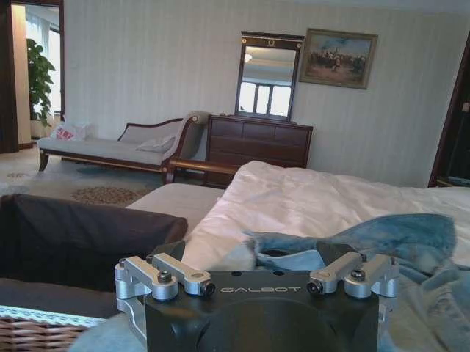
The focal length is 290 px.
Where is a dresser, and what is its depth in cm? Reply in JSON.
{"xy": [239, 141], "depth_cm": 327.3}
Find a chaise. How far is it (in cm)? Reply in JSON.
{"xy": [105, 152], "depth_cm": 321.2}
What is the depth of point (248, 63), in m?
3.522
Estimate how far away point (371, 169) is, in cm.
363.6
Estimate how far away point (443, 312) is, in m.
0.439
